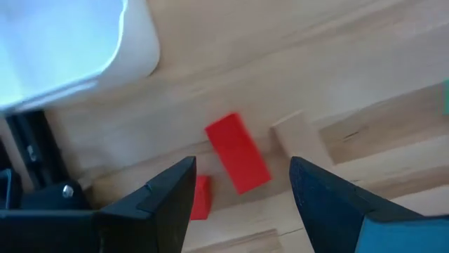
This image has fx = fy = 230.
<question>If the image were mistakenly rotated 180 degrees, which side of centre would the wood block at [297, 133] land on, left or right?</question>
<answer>left</answer>
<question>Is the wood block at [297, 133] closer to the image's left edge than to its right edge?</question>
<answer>no</answer>
